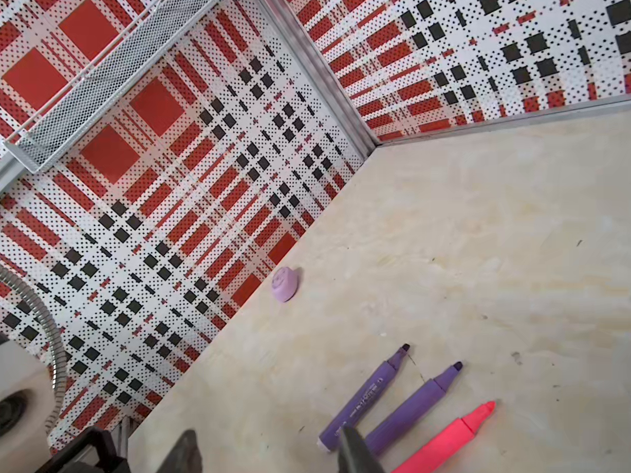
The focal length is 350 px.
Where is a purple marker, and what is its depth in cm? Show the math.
Location: (371, 390)
Endpoints: (322, 447), (409, 346)
Size in pixels = √((409 - 322)² + (447 - 346)²) = 133 px
Physical size ≈ 12.2 cm
Distance = focal length × physical size / size in pixels = 350 × 12.2 / 133 = 32.1 cm
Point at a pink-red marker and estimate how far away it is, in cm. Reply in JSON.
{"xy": [457, 435], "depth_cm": 25.2}
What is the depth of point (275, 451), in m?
0.37
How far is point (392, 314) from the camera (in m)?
0.38
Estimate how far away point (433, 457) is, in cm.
25.3
